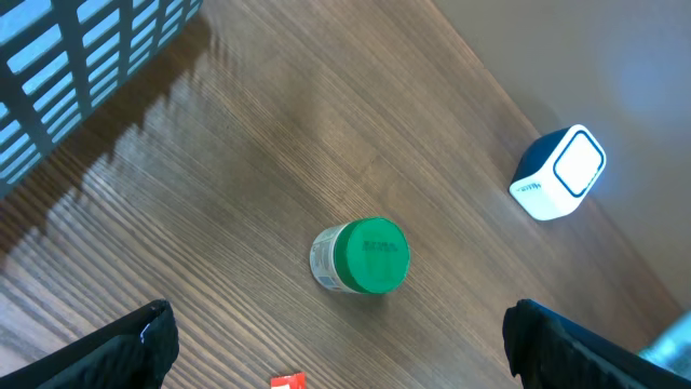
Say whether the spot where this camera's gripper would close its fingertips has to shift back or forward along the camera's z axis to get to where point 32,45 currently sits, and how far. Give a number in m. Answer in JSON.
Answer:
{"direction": "forward", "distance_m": 0.049}

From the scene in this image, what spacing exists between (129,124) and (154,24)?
0.337 ft

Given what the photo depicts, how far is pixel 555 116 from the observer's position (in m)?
0.579

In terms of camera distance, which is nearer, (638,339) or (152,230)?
(152,230)

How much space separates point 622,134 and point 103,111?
0.685 meters

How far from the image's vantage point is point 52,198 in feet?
0.886

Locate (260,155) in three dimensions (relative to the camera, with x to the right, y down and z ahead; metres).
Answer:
(-0.088, -0.041, 0.359)

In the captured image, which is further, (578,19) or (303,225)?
(578,19)

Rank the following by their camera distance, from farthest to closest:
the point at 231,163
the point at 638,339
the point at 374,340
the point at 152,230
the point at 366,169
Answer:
the point at 638,339 > the point at 366,169 > the point at 374,340 > the point at 231,163 > the point at 152,230

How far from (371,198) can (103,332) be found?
351 mm

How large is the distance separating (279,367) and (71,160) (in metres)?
0.251

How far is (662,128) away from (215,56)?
61.4 centimetres

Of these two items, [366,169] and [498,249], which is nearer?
[366,169]

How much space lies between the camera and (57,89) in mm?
187

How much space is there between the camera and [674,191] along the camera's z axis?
56.2 centimetres

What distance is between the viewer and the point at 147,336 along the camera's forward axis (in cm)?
8.2

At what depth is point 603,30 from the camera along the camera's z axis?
45.7 centimetres

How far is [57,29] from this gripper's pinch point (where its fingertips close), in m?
0.172

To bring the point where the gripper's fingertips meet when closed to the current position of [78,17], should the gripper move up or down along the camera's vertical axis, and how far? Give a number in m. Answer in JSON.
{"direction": "up", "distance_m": 0.114}

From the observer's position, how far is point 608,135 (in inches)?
21.82

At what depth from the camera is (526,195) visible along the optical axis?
52.0 cm

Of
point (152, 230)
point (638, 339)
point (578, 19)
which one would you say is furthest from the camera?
point (638, 339)

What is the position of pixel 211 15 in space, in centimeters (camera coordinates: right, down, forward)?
(-14.2, -18.8, 36.4)

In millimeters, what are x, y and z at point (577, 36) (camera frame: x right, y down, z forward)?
(318, -220, 478)

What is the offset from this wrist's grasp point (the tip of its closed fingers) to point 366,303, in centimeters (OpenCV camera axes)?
(2.3, 8.3, 28.6)

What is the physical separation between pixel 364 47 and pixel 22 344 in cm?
44.6

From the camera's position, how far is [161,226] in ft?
0.992
